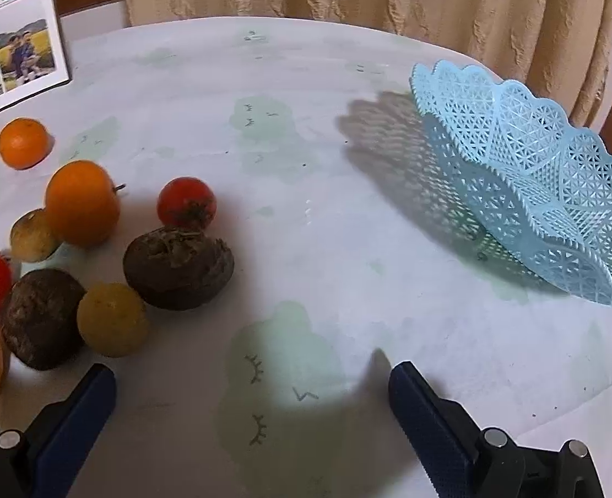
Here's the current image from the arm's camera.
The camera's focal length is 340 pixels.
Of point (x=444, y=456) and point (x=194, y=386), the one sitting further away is point (x=194, y=386).
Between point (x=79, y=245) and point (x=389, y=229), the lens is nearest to point (x=79, y=245).
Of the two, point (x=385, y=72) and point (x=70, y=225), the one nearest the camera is point (x=70, y=225).
